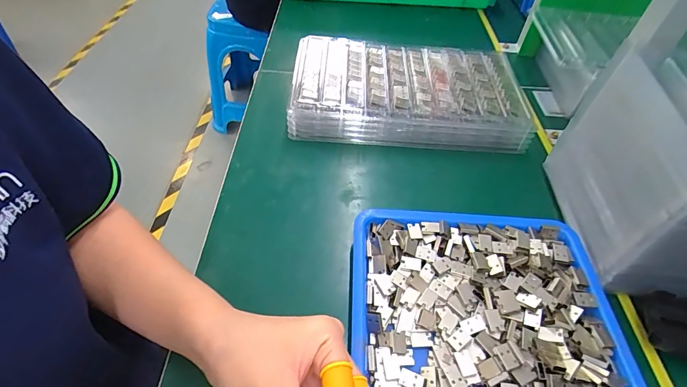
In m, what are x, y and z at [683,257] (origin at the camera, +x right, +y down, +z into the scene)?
(0.264, 0.049, 0.288)

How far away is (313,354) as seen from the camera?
212 millimetres

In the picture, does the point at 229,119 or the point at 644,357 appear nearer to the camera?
the point at 644,357

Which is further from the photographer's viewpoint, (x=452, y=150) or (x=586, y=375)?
(x=452, y=150)

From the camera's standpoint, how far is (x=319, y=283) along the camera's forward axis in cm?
34.4

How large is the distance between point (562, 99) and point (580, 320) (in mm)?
336

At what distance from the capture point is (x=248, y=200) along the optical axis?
0.399 metres

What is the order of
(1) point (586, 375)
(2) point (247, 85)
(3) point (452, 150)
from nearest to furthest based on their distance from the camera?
(1) point (586, 375) < (3) point (452, 150) < (2) point (247, 85)

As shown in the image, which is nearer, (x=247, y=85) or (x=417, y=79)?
(x=417, y=79)

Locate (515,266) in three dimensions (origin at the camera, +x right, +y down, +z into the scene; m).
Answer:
(0.153, 0.065, 0.331)

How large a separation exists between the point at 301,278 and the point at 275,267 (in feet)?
0.085

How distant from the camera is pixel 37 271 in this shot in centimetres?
21.4

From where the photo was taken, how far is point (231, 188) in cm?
40.9

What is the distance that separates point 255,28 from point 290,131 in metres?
0.944

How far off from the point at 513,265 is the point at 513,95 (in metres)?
0.235

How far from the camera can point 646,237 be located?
0.962 ft

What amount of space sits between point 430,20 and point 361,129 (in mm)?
405

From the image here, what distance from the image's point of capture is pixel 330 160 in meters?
0.455

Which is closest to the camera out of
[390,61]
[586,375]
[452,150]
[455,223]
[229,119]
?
[586,375]

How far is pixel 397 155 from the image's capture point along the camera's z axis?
0.460 metres

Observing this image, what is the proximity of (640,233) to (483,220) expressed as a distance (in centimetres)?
12.2

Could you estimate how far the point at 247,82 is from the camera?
175.9 cm

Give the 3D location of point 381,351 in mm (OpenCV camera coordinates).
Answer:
(30, 125, 294)
